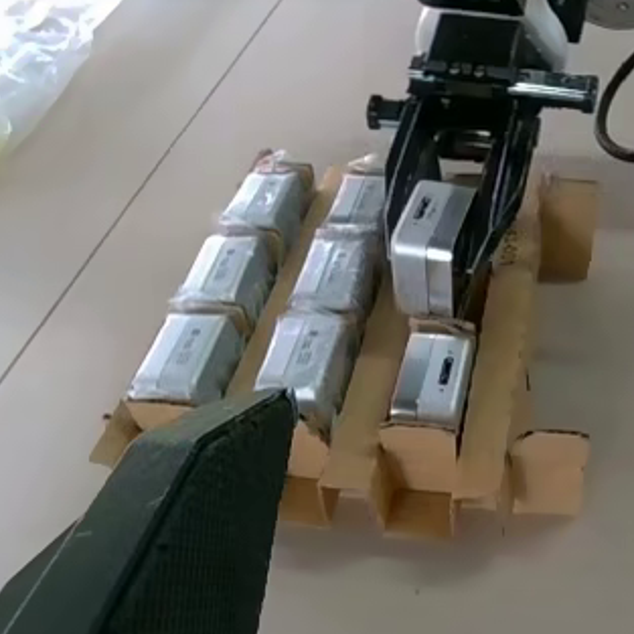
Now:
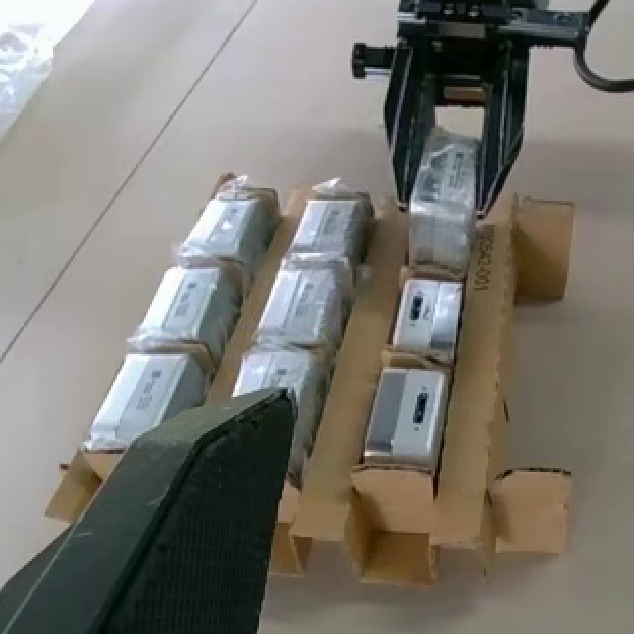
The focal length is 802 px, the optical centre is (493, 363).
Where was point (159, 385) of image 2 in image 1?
[198, 343]
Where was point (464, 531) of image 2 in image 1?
[485, 487]
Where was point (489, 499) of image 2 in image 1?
[509, 459]
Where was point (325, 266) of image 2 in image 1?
[358, 237]
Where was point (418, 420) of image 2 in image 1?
[443, 382]
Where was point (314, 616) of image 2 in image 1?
[341, 566]
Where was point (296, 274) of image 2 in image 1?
[330, 243]
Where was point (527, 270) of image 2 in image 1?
[552, 248]
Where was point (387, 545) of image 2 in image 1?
[410, 502]
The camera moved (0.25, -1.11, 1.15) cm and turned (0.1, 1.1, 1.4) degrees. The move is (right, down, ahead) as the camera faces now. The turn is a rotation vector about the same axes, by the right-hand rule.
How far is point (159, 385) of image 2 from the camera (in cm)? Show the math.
Match in image 1: (198, 343)
Lens distortion: small
With the camera's turn undone = (198, 343) rotated by (-0.1, -1.1, -1.4) degrees = (180, 352)
Parallax in y = 352 - 385 = -33 px
Pixels from centre = 352 - 363 = -11 px
Depth = (focal length * move down - pixels from centre * move ahead) / parallax = (802 * (-1.11) - (-11) * 1.15) / (-33) = (-890.22 - (-12.65)) / (-33) = -877.57 / (-33) = 26.6 cm
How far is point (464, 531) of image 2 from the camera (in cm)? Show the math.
Match in image 1: (485, 487)
Lens distortion: small
With the camera's turn undone = (485, 487) rotated by (-0.1, -1.1, -1.4) degrees = (473, 489)
Parallax in y = 489 - 531 = -42 px
Pixels from centre = 489 - 363 = 126 px
Depth = (focal length * move down - pixels from centre * move ahead) / parallax = (802 * (-1.11) - 126 * 1.15) / (-42) = (-890.22 - 144.9) / (-42) = -1035.12 / (-42) = 24.6 cm
